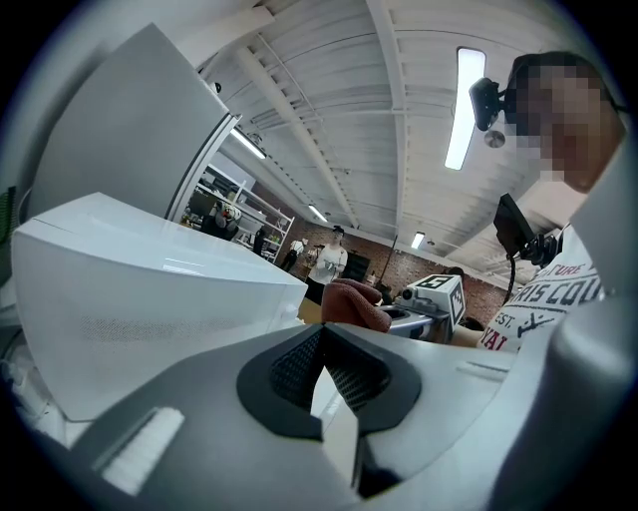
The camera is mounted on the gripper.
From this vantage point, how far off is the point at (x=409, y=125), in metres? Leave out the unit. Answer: 1.282
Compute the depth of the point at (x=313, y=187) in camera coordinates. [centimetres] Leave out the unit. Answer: 387.0
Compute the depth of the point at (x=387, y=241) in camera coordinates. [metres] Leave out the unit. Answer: 4.251
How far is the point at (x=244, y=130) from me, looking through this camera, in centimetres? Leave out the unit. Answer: 239.0
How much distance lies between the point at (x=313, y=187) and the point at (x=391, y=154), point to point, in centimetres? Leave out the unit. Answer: 236.9
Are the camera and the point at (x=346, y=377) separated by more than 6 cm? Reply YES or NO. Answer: YES
